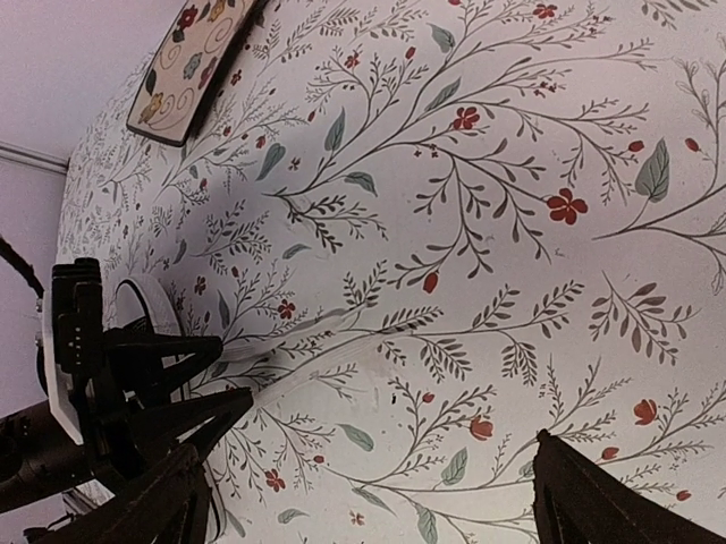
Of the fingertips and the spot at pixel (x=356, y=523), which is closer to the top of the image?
the fingertips
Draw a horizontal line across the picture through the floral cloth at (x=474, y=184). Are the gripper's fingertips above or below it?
below
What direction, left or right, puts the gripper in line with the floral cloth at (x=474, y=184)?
right
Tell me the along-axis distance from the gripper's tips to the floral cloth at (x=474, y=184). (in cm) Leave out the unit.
13.3
